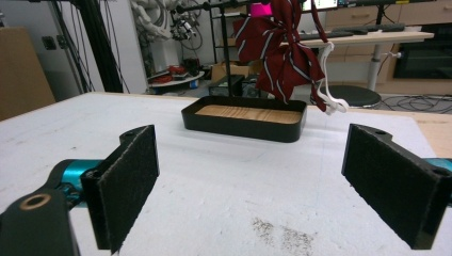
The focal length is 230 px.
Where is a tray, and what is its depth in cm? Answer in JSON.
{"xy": [285, 115], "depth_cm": 39.1}
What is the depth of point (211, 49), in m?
3.268
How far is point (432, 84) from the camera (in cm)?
205.8
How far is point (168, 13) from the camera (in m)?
2.856
